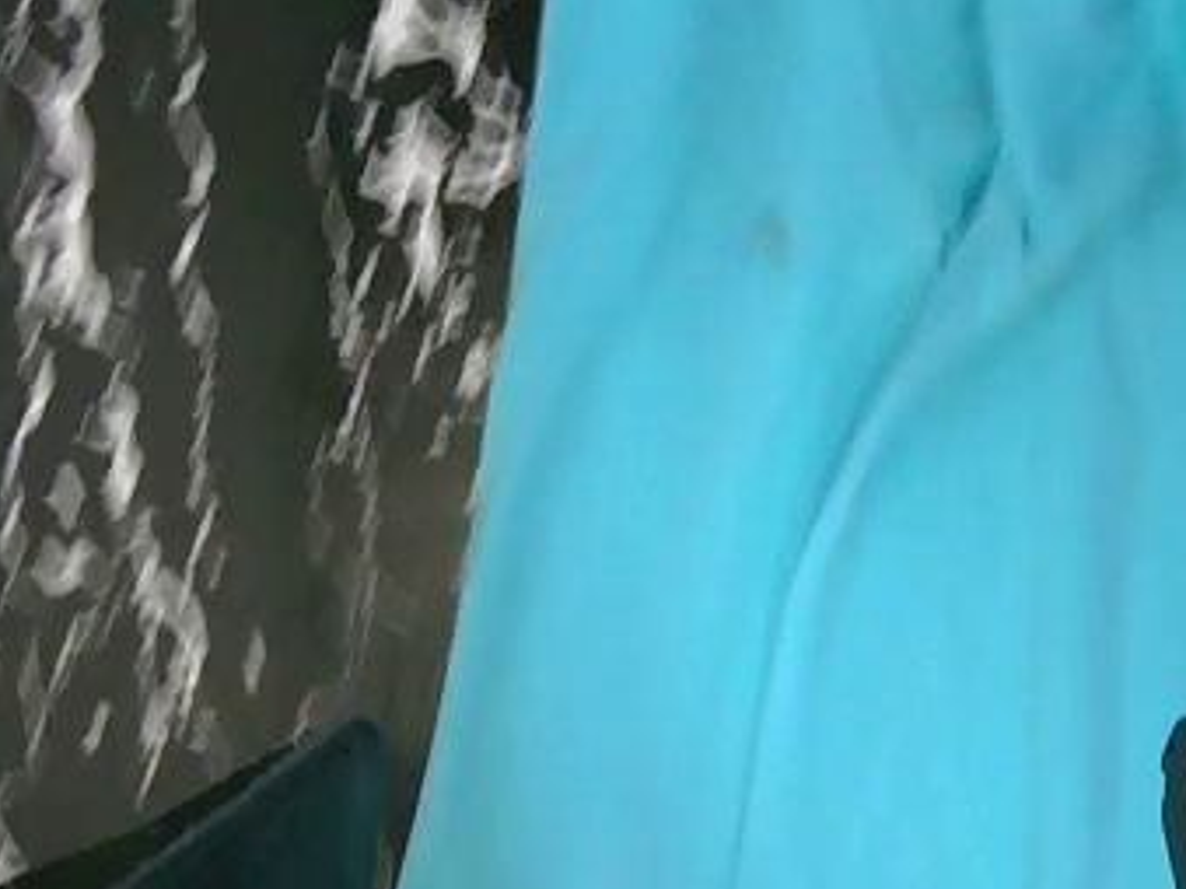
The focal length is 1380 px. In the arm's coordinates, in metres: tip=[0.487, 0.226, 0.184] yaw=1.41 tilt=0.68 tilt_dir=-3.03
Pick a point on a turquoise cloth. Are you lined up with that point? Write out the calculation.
Turquoise cloth: at (1016, 61)
Spot straight below the gripper: (934, 495)
Offset right in the picture ~ 0.016 m
Offset up in the picture ~ 0.093 m
Picture right, in the arm's axes = (cos(yaw), sin(yaw)) = (cos(1.41), sin(1.41)) = (0.160, 0.987)
Picture up, in the arm's axes = (-sin(yaw), cos(yaw)) = (-0.987, 0.160)
Move = offset right * picture right + offset up * picture up = 0.016 * (0.160, 0.987) + 0.093 * (-0.987, 0.160) = (-0.089, 0.031) m
Goal = tip + move = (0.487, 0.226) + (-0.089, 0.031) = (0.398, 0.257) m
Distance to move = sqrt((-0.089)**2 + 0.031**2) = 0.094 m
Lined up (within 0.02 m)? 0.094 >= 0.02, so no
